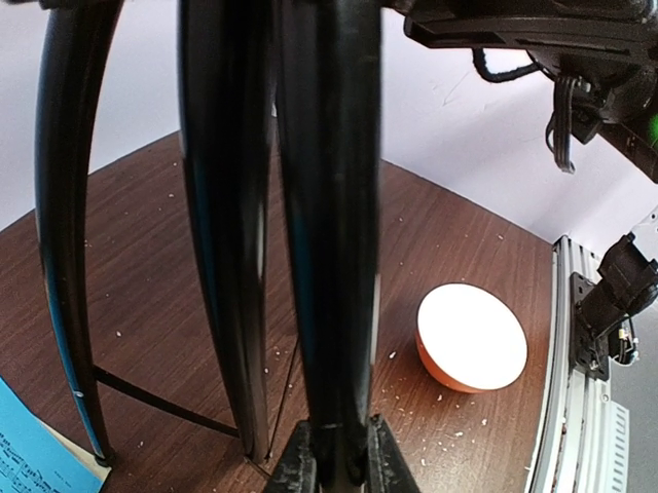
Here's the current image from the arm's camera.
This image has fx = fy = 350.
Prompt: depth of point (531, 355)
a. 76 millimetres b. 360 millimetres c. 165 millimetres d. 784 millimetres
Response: b

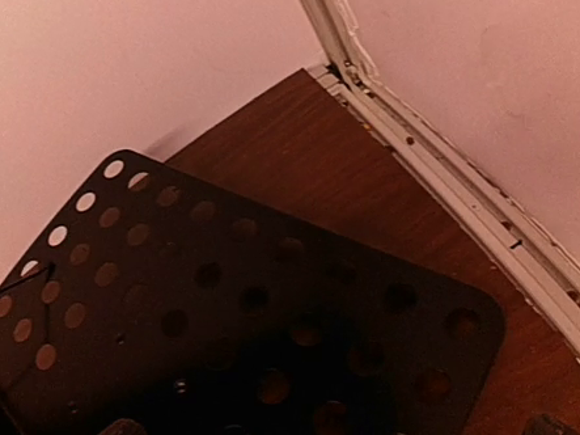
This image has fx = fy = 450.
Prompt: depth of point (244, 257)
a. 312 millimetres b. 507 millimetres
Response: a

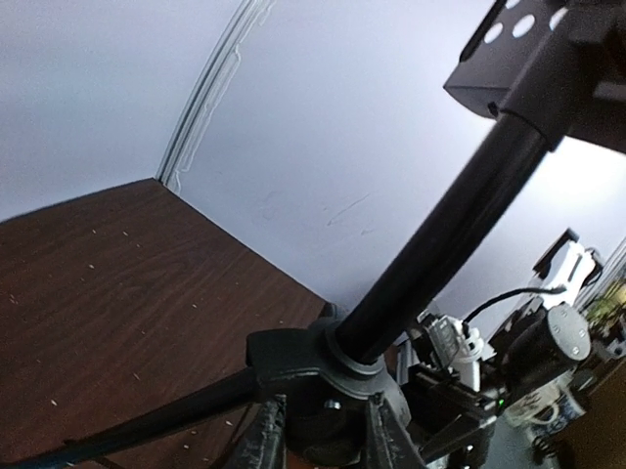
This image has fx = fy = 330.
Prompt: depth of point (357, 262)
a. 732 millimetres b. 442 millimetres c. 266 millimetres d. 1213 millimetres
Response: a

